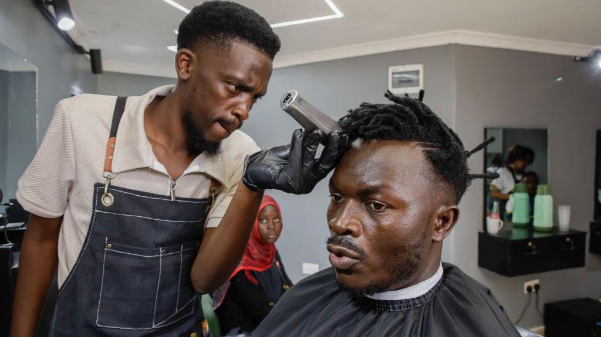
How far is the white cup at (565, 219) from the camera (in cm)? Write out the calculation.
Edges: (564, 204), (564, 231)
True size ≈ 23.7 cm
Size in the image = 231 - 204 = 27 px
Focal length ≈ 380 px
Depth = focal length × true size / size in the image = 380 × 23.7 / 27 = 333.6 cm
